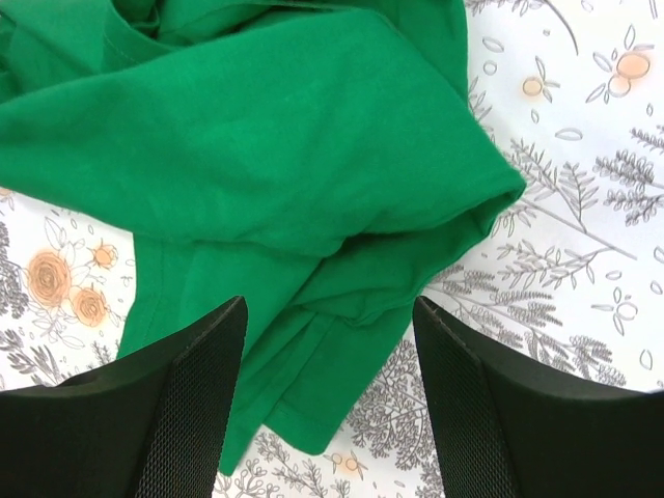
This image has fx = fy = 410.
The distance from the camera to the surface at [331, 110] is 16.2cm.
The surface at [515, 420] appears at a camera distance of 6.7cm.
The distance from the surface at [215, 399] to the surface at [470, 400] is 6.6cm.
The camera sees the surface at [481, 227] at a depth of 17.9cm.
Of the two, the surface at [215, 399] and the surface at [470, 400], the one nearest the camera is the surface at [470, 400].
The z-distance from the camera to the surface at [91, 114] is 19.2cm.
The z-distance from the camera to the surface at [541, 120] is 19.6cm.
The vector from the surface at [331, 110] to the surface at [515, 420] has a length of 13.1cm.
